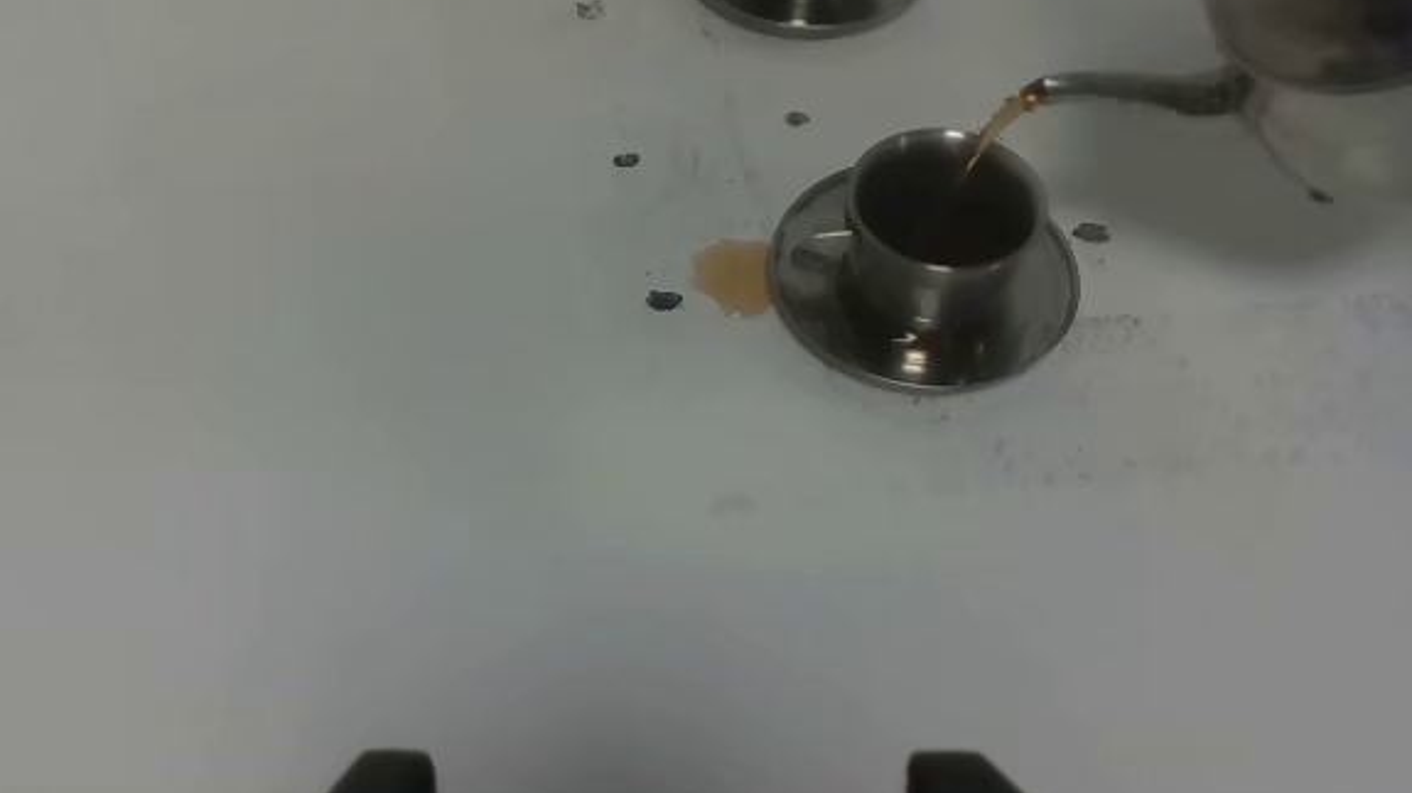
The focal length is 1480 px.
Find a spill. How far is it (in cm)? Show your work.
Position in the image: (730, 278)
Edges: (693, 278), (767, 278)
Apparent size = 767 - 693 = 74 px
Physical size ≈ 2.3 cm
Distance from the camera = focal length * physical size / apparent size = 1480 * 2.3 / 74 = 46.0 cm
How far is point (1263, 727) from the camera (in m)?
0.378
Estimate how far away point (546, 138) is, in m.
0.494
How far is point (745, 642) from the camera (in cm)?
38.7
